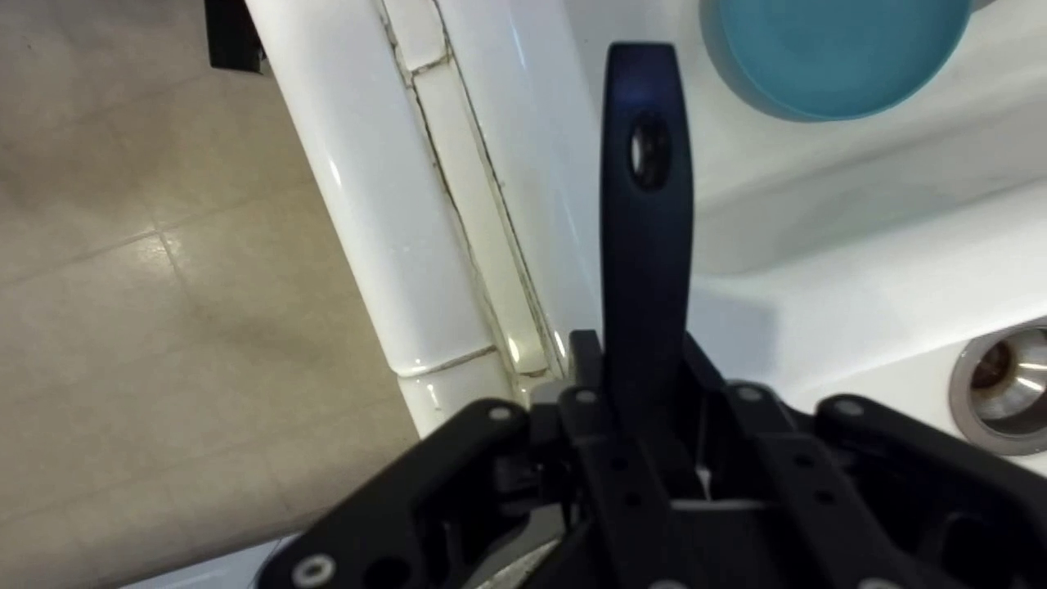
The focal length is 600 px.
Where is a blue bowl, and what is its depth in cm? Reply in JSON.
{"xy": [838, 58], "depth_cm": 35.8}
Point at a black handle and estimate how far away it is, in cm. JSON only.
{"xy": [644, 158], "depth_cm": 12.9}
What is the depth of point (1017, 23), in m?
0.377
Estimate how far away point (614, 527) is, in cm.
8.2
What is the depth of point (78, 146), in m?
1.130
